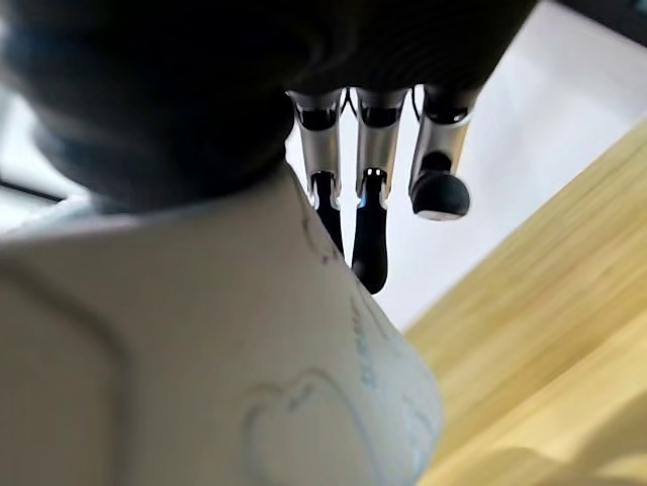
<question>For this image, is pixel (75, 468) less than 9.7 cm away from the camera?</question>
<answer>yes</answer>
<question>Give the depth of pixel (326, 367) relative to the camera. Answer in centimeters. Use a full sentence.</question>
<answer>The camera sees pixel (326, 367) at a depth of 8 cm.</answer>
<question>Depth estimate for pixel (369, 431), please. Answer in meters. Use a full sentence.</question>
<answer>The camera sees pixel (369, 431) at a depth of 0.08 m.</answer>
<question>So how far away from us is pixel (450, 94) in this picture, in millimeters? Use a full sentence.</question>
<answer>In this image, the depth of pixel (450, 94) is roughly 82 mm.</answer>
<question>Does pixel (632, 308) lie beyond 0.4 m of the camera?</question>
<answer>no</answer>
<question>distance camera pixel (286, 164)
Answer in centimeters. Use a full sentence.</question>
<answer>The z-distance from the camera to pixel (286, 164) is 8 cm.</answer>
